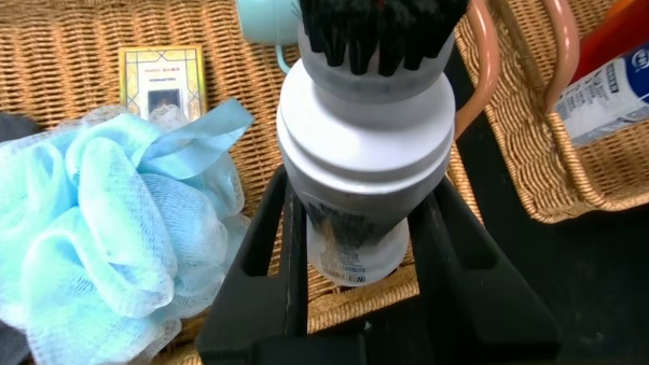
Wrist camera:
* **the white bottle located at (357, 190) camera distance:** 77 millimetres.
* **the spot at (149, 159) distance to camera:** 163 millimetres.
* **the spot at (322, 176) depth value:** 79 millimetres.
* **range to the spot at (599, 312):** 303 millimetres.
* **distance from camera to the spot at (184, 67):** 268 millimetres.
